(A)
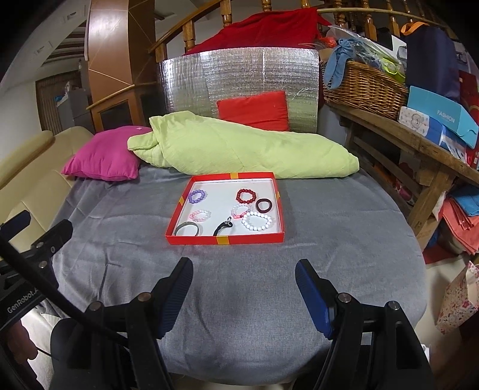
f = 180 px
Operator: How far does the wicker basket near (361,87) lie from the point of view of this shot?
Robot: I'd say 50.8 centimetres.
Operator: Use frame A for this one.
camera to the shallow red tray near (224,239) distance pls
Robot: About 38.5 centimetres from the camera.
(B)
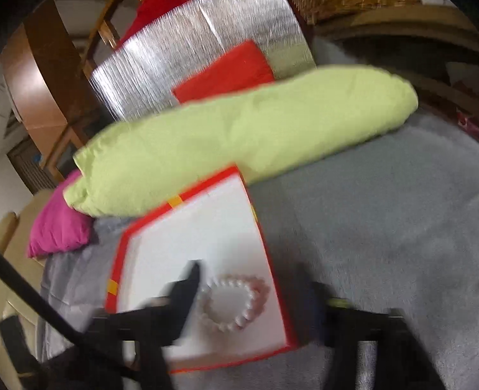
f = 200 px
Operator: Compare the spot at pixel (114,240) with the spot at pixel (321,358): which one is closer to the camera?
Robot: The closer one is the spot at pixel (321,358).
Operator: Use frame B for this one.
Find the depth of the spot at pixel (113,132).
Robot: It's about 46.8 centimetres away.
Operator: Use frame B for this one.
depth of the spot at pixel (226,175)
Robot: That's 31.3 centimetres.
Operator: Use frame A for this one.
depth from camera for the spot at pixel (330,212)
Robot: Looks like 45.5 centimetres.
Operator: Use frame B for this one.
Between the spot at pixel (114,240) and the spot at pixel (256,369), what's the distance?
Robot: Roughly 47.8 centimetres.
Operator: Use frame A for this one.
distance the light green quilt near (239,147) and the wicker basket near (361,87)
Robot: Just about 59.0 centimetres.
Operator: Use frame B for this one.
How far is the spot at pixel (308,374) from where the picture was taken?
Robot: 9.6 centimetres.
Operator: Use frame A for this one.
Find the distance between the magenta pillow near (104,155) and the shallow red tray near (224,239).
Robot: It comes to 65.2 centimetres.
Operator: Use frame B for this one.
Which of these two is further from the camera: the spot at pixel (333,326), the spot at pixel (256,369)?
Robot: Probably the spot at pixel (256,369).
